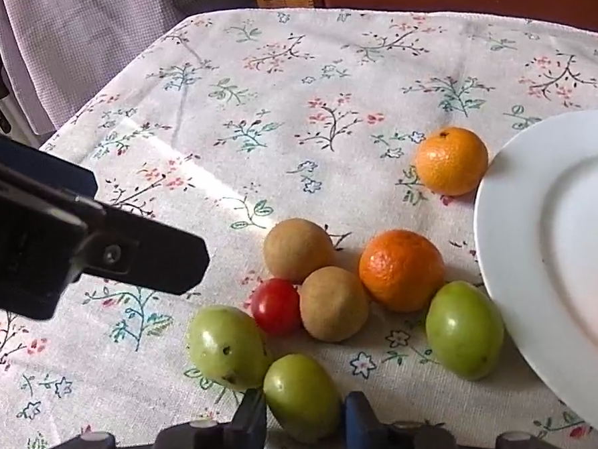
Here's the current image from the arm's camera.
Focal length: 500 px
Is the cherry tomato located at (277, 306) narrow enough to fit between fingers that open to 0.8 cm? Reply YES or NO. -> NO
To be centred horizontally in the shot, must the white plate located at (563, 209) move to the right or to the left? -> left
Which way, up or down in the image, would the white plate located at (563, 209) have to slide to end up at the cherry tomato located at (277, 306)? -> down
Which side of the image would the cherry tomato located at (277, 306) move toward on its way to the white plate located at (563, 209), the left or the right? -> right
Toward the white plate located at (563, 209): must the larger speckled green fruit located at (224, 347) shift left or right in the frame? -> right
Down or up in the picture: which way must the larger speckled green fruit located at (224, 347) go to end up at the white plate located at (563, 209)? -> up
